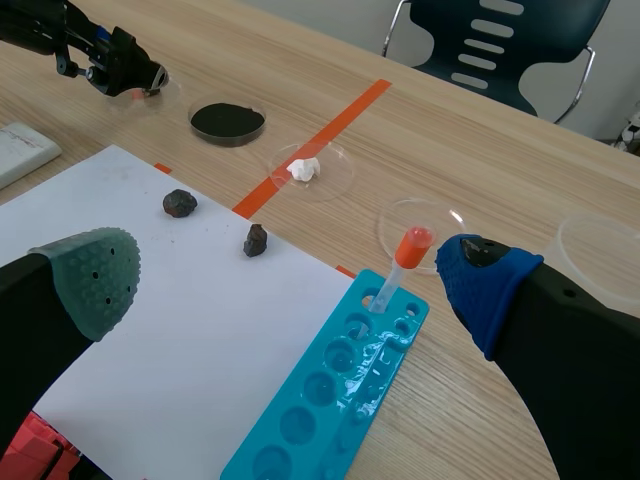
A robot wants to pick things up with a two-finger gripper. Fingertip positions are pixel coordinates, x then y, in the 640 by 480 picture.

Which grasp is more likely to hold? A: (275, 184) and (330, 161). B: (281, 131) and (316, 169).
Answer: A

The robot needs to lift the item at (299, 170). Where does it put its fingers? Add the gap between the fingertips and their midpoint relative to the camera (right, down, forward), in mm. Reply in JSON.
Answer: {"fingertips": [[283, 179], [323, 165]], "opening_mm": 49, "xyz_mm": [-23, -69, 412]}

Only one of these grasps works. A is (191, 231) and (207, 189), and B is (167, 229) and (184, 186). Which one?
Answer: B

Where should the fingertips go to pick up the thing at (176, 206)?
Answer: [[151, 205], [208, 208]]

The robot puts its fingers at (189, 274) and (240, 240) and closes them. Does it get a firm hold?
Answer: No

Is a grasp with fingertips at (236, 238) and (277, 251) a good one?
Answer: Yes

